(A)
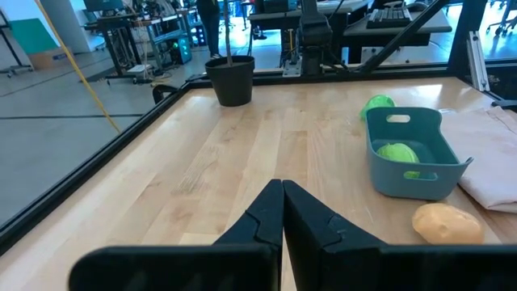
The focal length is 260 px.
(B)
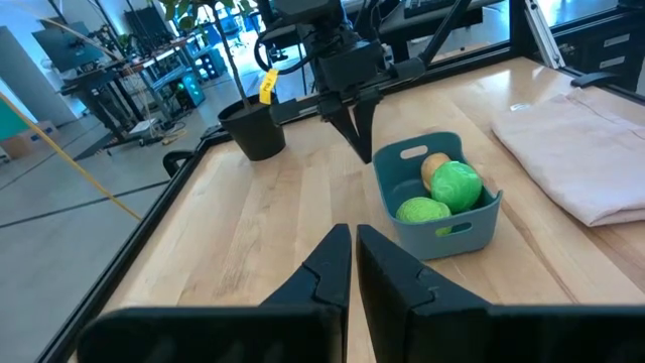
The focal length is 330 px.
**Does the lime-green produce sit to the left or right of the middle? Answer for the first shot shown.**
Right

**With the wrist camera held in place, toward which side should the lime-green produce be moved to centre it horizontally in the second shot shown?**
Left

